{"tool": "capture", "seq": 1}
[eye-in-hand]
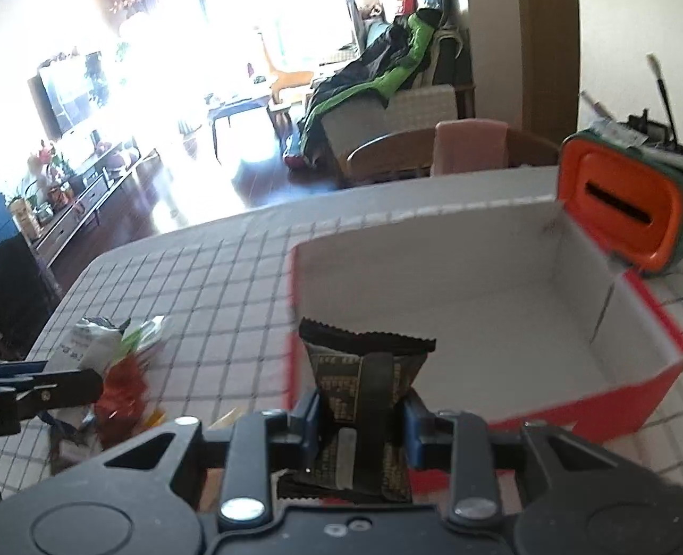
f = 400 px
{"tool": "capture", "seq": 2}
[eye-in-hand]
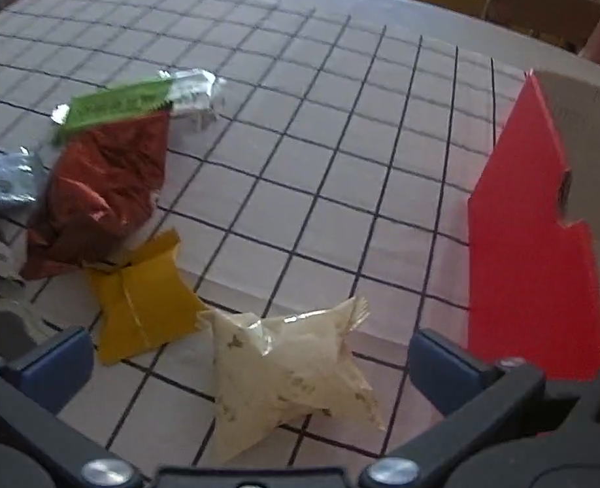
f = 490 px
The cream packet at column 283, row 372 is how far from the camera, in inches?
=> 7.2 inches
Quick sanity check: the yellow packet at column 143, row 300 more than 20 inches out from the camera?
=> no
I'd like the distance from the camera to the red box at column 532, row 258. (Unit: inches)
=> 7.7 inches
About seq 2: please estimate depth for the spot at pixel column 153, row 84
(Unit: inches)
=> 12.1 inches
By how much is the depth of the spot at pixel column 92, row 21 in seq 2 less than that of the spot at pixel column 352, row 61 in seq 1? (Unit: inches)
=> 65.9 inches
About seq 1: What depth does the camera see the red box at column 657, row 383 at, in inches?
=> 7.7 inches
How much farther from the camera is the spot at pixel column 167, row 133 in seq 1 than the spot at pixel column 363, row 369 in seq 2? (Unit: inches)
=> 157.8 inches
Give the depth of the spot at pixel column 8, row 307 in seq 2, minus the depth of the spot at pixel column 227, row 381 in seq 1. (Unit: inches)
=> -6.6 inches
